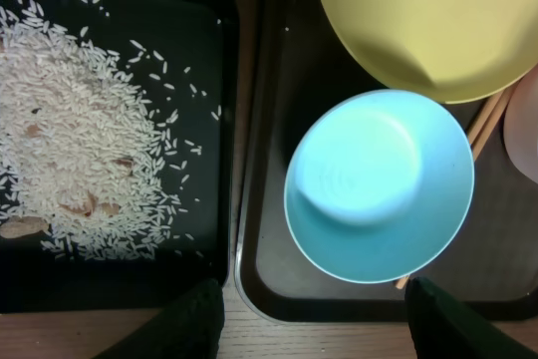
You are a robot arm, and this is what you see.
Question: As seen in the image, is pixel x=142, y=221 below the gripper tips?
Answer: No.

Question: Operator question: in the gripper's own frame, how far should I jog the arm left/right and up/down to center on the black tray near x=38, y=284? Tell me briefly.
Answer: Shift 17.4 centimetres left and 7.7 centimetres down.

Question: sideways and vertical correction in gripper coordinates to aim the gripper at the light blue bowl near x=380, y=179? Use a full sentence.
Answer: It's 5.0 centimetres right and 3.3 centimetres down in the gripper's frame.

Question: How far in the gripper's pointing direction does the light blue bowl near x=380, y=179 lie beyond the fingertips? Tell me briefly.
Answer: The light blue bowl near x=380, y=179: 14.4 centimetres.

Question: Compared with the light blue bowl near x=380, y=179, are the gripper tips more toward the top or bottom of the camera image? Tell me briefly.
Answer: The gripper tips are closer to the bottom edge than the light blue bowl near x=380, y=179.

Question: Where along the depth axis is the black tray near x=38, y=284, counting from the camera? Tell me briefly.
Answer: The camera is 20.4 centimetres from the black tray near x=38, y=284.

